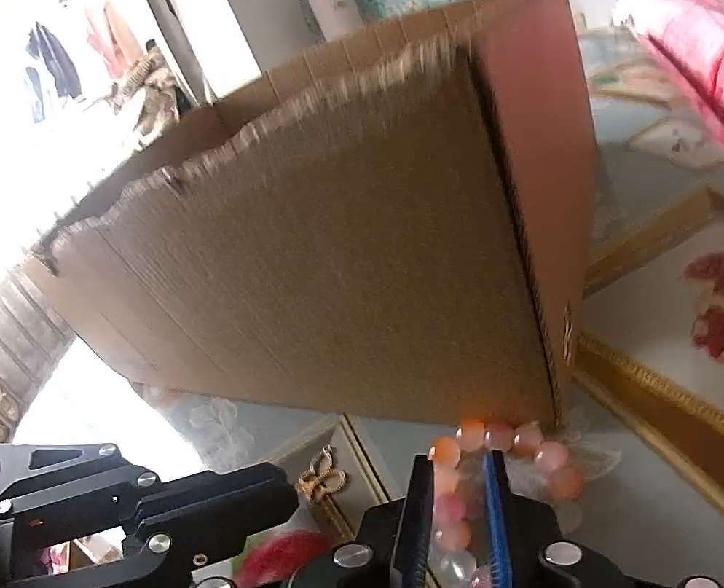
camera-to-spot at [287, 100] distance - 33.2 cm
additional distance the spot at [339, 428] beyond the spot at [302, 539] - 3.4 cm
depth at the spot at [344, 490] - 14.2 cm
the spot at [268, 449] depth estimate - 17.4 cm
